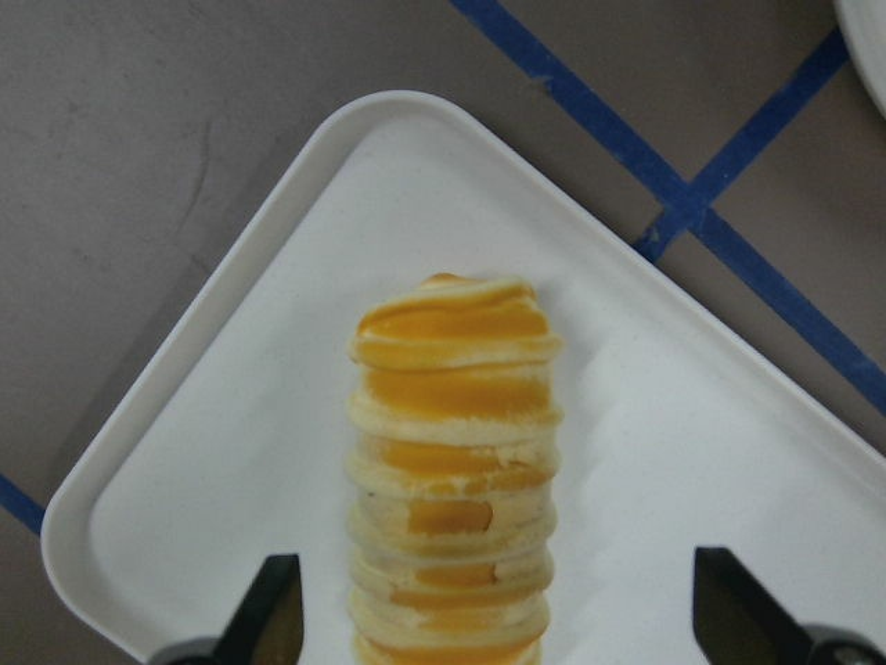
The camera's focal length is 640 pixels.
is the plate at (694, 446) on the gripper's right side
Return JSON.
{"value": true}
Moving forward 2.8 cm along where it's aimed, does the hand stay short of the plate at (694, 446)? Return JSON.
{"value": true}
